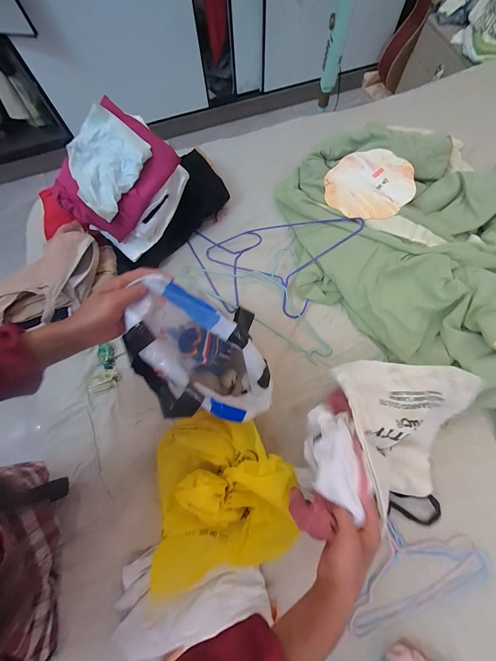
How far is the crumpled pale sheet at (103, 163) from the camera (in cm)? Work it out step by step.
Endpoints: (125, 123), (80, 198)
Actual size ≈ 18.4 cm
Apparent size = √((125 - 80)² + (198 - 123)²) = 87 px
Focal length ≈ 270 px
Depth = focal length · actual size / apparent size = 270 · 18.4 / 87 = 57.1 cm
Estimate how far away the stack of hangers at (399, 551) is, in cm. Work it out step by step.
Endpoints: (349, 625), (488, 560)
Actual size ≈ 28.1 cm
Apparent size = √((488 - 349)² + (625 - 560)²) = 153 px
Depth = focal length · actual size / apparent size = 270 · 28.1 / 153 = 49.6 cm
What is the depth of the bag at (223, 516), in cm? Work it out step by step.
Endpoints: (198, 412), (197, 583)
Actual size ≈ 29.9 cm
Apparent size = √((198 - 197)² + (583 - 412)²) = 171 px
Depth = focal length · actual size / apparent size = 270 · 29.9 / 171 = 47.2 cm
